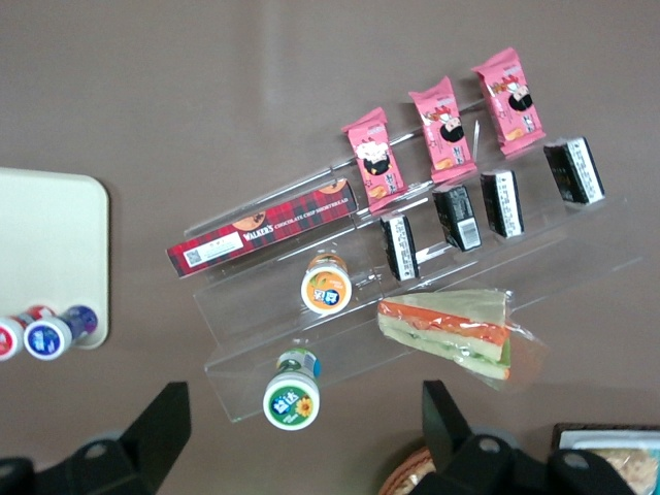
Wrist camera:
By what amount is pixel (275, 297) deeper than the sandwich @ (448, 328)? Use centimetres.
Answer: 21.8 cm.
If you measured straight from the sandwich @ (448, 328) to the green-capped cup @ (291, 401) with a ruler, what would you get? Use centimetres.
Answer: 16.9 cm.
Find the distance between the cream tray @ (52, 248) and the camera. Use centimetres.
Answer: 59.8 cm.
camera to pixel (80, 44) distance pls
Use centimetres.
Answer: 55.3 cm.
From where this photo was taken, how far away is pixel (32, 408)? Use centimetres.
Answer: 64.3 cm.
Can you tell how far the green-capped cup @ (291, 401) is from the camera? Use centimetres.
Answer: 38.5 cm.
